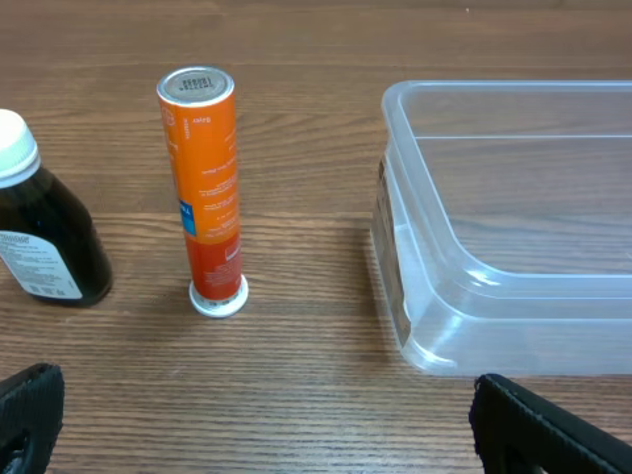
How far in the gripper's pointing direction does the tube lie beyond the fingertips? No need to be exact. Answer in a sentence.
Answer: In the gripper's forward direction, the gap from the tips to the tube measures 9 cm.
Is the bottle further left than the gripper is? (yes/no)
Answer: yes
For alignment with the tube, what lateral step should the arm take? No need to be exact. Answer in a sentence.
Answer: To line the gripper up with the tube, it needs to move 2 cm left.
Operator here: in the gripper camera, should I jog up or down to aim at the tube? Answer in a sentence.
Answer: The gripper, to aim squarely at the tube, must move in the image up.
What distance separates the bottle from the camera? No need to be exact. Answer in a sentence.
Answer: The distance between the camera and the bottle comes out to 19 cm.
